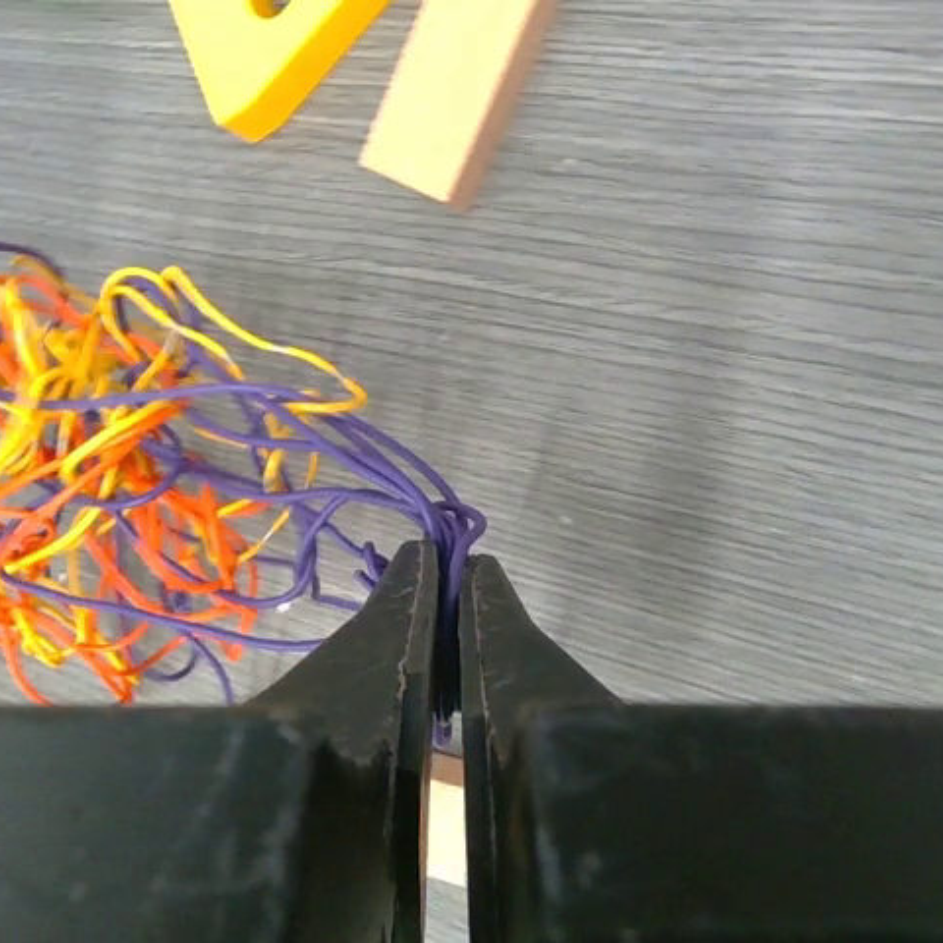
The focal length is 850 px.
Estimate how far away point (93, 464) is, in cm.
19.6
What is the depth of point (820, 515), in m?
0.178
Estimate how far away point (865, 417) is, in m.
0.174
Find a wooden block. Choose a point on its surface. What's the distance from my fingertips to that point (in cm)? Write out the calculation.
Where the fingertips would meet: pixel (449, 570), depth ≈ 14.9 cm
Wooden block: pixel (494, 54), depth ≈ 18.6 cm
Forward = object depth - fingertip depth = 18.6 - 14.9 = 3.7 cm
Right of the fingertips ≈ 0.9 cm
Down from the fingertips ≈ -10.9 cm
Distance = √(forward² + right² + down²) = √(3.7² + 0.9² + (-10.9)²) = 11.5 cm
